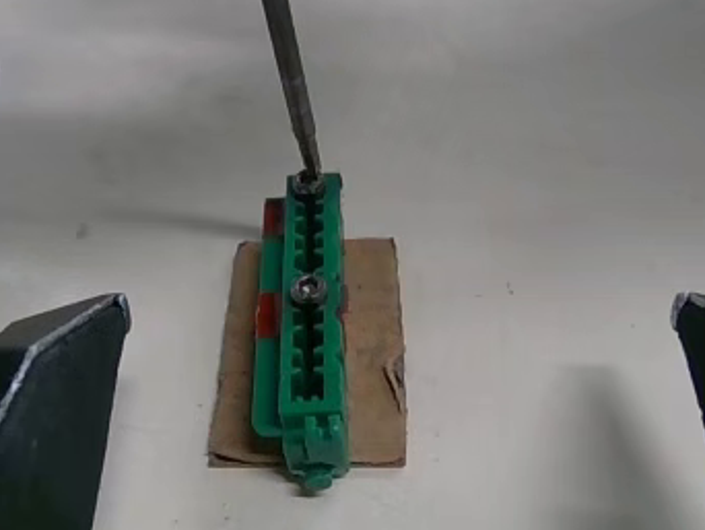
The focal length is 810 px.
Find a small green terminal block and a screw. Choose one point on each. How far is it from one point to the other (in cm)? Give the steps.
Small green terminal block: pixel (301, 411), depth: about 9.8 cm
Screw: pixel (310, 287), depth: about 11.1 cm
Gap across the image: about 1.5 cm
Depth gap = 11.1 - 9.8 = 1.3 cm
Distance = sqrt(gap across the image^2 + depth gap^2) = sqrt(1.5^2 + 1.3^2) = 2.0 cm
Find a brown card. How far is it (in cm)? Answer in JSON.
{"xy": [374, 328], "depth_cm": 12.0}
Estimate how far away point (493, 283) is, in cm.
12.5
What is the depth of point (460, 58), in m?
0.162
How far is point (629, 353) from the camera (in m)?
0.116
